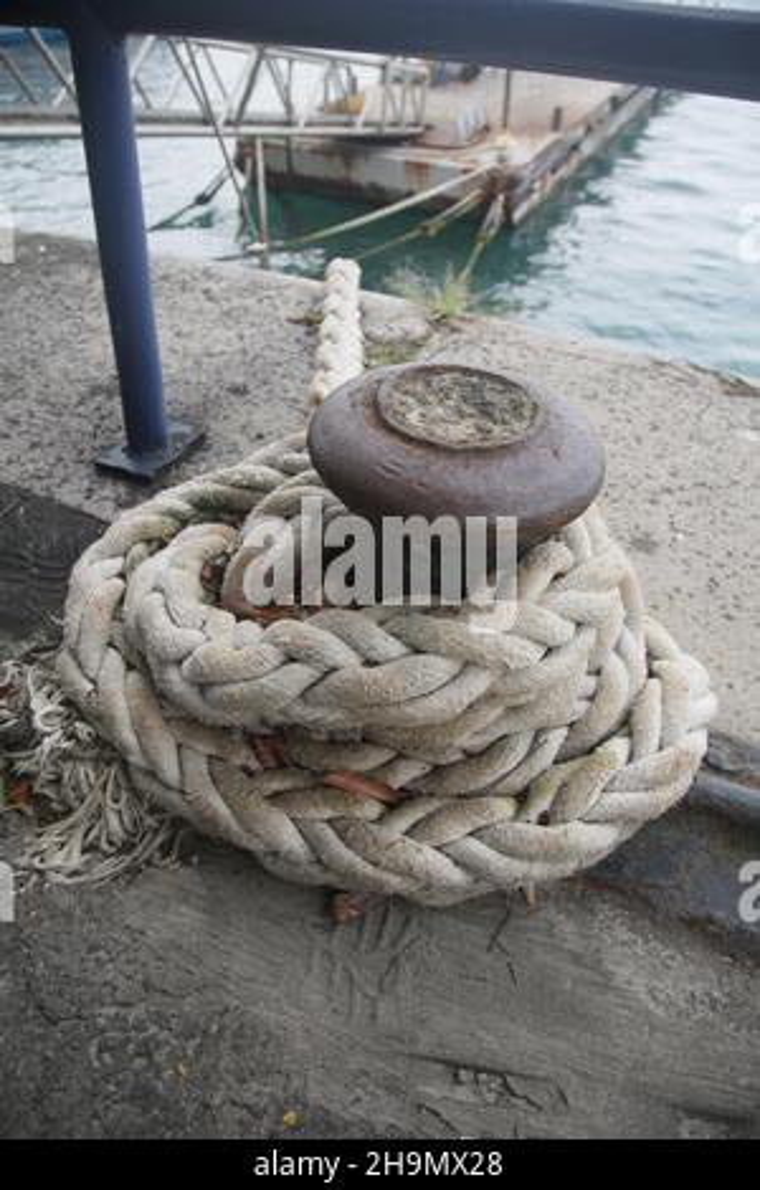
1. Under 300 cm from the camera, the bollard cap? Return a boolean.
True
2. Depth of the coiled mooring rope near (378, 697) from the viewer (centimetres)?
191 cm or so.
3. Is the surface at (79, 517) in front of the surface at (117, 636), as seen from the camera? Return a boolean.
False
